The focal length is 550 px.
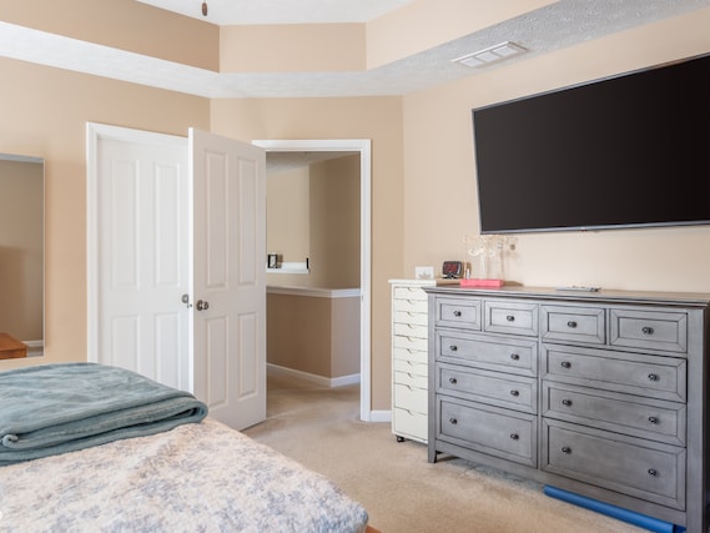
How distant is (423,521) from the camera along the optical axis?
101 inches

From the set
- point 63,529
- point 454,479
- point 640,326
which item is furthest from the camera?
point 454,479

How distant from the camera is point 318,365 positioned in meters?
5.61

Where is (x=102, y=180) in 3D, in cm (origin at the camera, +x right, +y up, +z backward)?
(-171, 58, -375)

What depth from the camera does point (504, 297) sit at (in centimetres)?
297

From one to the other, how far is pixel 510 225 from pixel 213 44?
2.32 metres

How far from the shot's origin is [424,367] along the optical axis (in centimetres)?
354

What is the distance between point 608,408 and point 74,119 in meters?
3.60

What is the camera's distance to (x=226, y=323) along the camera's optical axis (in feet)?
12.8

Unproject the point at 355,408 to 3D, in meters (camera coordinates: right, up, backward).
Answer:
(0.00, -1.19, -4.59)

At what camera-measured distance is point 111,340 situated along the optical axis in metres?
3.79

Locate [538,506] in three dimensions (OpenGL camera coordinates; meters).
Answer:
(0.91, -1.19, -2.71)

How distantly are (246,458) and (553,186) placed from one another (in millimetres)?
2474

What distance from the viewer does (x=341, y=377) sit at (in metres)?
5.51

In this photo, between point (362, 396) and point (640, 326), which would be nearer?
point (640, 326)

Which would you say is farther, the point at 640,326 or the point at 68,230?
the point at 68,230

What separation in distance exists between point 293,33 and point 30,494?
324cm

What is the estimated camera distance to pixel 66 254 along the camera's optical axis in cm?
359

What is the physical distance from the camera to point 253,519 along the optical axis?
110cm

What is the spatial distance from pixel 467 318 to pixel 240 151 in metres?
2.05

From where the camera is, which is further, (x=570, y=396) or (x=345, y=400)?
(x=345, y=400)

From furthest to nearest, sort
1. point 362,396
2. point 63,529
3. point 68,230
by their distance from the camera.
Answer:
point 362,396, point 68,230, point 63,529

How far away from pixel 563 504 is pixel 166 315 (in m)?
2.88
